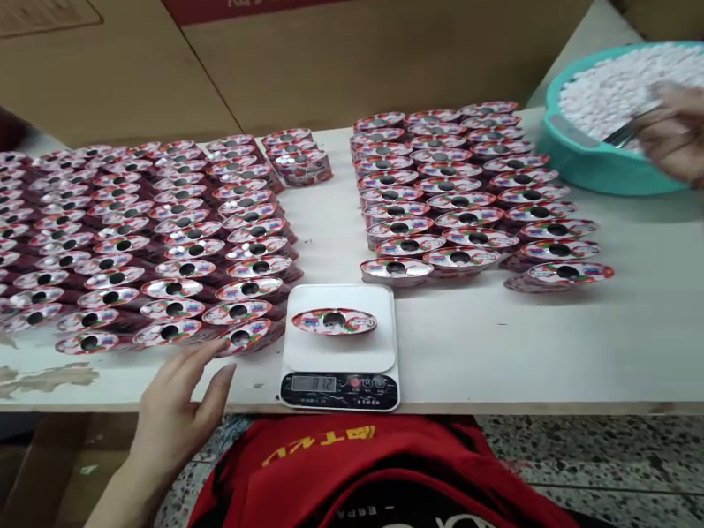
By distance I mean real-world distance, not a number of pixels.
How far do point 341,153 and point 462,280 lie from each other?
38.6 cm

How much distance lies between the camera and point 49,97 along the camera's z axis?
149.8 centimetres

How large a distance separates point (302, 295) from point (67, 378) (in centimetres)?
39.8

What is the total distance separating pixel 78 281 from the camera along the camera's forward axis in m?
0.401

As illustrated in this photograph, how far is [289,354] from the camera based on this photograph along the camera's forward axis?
34.3 centimetres

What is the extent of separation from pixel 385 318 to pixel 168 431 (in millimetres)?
252

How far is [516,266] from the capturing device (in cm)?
38.6

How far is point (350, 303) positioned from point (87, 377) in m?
0.421

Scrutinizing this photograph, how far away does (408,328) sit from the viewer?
1.237ft

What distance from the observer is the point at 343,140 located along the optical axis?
554mm

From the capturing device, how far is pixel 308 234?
1.499 feet

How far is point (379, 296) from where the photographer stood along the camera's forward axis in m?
0.364

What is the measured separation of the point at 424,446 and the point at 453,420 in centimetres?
29.2

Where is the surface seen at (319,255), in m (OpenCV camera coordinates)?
(-0.054, -0.018, 0.438)

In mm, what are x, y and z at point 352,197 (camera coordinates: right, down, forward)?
(-1, -153, 481)

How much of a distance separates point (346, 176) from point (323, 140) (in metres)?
0.137

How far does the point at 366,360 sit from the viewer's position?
0.336m

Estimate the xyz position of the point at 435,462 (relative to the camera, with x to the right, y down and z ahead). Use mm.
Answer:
(48, 152, 159)
